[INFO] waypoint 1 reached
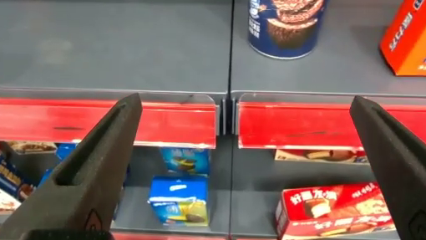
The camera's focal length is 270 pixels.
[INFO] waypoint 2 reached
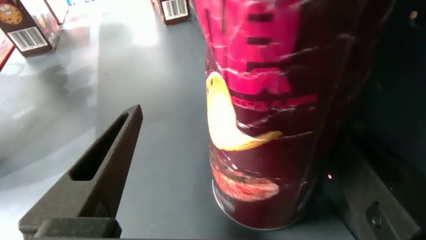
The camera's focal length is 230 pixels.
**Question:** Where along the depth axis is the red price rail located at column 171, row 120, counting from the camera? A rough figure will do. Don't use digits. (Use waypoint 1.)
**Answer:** twenty-three centimetres

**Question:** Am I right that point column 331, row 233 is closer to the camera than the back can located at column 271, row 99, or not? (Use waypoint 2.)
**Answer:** nope

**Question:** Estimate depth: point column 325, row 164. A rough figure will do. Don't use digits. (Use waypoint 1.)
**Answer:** fifty-six centimetres

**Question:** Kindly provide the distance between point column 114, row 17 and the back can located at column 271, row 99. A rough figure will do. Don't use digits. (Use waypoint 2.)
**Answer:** forty-five centimetres

